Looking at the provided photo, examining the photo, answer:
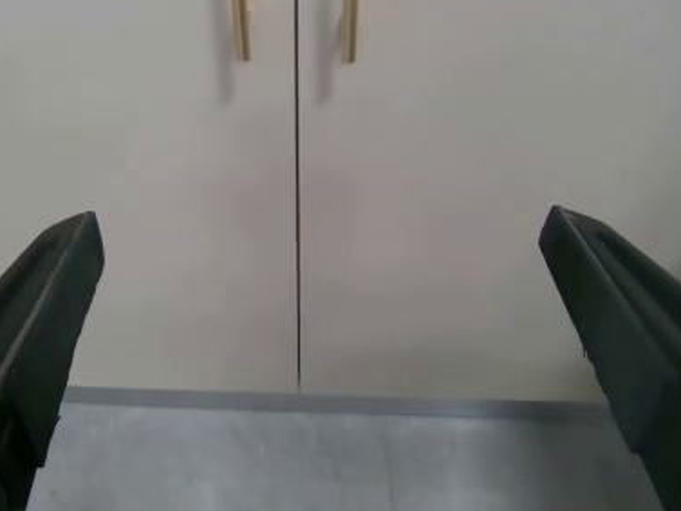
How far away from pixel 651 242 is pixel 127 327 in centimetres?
59.0

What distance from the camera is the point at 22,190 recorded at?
57.0 cm

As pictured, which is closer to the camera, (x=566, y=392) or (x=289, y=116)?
(x=289, y=116)

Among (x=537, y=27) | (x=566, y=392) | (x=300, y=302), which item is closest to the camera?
(x=537, y=27)

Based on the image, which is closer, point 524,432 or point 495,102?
point 495,102

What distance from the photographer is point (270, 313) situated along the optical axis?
2.295 feet

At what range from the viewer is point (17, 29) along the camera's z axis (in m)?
0.468

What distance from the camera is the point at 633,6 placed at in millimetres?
481

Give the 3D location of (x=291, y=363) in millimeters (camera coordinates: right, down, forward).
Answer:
(-64, 139, 763)

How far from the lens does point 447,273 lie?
2.177 ft

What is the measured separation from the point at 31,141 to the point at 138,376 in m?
0.357

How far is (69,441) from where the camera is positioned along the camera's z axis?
848mm

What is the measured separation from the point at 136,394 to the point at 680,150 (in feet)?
2.468

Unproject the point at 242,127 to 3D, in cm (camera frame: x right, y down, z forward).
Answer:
(-9.0, -11.8, 53.8)

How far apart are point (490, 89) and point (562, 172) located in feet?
0.384

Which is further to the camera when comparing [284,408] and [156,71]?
[284,408]

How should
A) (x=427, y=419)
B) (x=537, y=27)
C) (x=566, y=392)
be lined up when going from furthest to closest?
1. (x=427, y=419)
2. (x=566, y=392)
3. (x=537, y=27)

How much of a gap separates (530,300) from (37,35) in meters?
0.566

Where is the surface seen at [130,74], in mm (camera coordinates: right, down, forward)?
(-182, -157, 499)

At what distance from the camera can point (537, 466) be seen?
86.4 cm

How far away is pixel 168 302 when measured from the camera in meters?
0.682

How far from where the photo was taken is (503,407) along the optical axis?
0.896 meters
